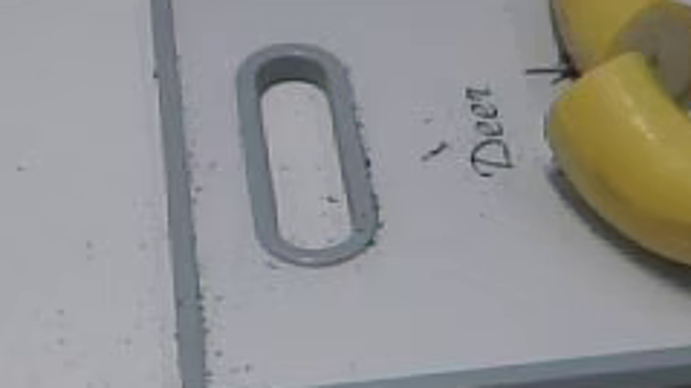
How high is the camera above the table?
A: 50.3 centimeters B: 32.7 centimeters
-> B
